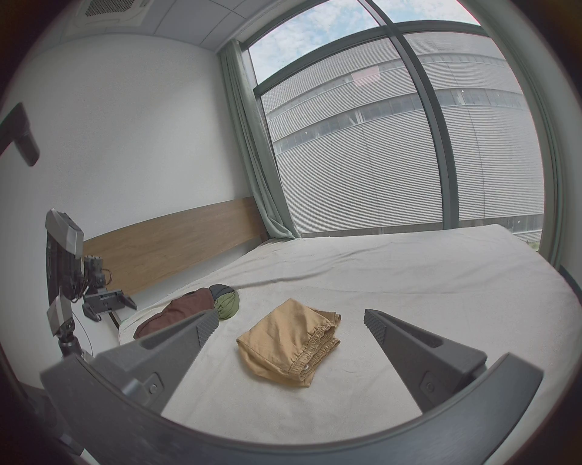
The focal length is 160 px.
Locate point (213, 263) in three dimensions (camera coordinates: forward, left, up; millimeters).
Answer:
(1156, 603, -240)

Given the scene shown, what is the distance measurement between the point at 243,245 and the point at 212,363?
3.649 ft

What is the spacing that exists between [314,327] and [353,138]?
1252 mm

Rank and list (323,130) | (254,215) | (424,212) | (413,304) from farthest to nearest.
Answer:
(254,215)
(323,130)
(424,212)
(413,304)

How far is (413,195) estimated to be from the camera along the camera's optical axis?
0.947 meters

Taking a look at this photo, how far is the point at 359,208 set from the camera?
116.8 cm

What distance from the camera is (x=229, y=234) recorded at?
1291 millimetres

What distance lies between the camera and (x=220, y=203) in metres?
1.244

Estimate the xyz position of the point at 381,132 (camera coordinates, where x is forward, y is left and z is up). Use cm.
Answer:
(93.6, -66.9, 73.8)

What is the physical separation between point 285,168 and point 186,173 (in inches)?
33.31

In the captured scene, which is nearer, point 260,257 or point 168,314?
point 168,314

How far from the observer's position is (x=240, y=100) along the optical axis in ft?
4.092

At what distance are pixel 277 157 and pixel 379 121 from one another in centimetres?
92.7

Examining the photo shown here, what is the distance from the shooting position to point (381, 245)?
86.6 cm

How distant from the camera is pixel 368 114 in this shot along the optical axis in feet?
3.064

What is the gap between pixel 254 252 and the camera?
1.315 metres

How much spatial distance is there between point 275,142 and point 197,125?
0.747 metres

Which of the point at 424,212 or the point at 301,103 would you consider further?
the point at 301,103

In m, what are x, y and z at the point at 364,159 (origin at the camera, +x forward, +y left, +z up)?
(1.052, -0.562, 0.555)

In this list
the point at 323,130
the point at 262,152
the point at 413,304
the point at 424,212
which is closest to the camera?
the point at 413,304

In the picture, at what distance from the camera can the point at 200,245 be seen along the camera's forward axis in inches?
42.18

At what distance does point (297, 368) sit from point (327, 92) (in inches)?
65.58
